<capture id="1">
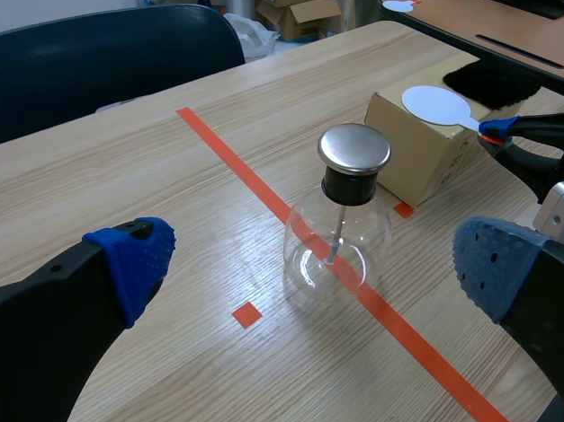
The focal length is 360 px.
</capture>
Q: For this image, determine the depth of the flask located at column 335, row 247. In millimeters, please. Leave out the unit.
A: 281
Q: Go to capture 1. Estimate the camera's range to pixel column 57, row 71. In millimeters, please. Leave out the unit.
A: 506
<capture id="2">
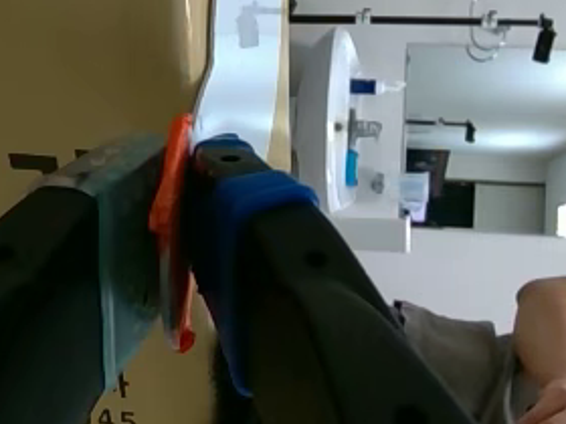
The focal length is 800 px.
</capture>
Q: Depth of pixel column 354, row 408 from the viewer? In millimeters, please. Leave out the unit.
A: 69
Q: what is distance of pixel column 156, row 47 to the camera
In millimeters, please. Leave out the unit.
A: 119
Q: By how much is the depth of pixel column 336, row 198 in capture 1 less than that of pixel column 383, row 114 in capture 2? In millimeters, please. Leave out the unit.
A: 2300
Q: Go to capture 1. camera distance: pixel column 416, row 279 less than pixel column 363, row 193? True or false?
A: False
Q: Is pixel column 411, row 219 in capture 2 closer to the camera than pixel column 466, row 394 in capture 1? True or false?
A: False
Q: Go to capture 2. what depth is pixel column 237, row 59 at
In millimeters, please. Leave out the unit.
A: 146
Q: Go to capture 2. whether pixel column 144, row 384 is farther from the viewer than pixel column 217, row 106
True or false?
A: True
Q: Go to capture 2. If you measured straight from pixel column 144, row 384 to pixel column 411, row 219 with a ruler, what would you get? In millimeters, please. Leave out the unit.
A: 2575
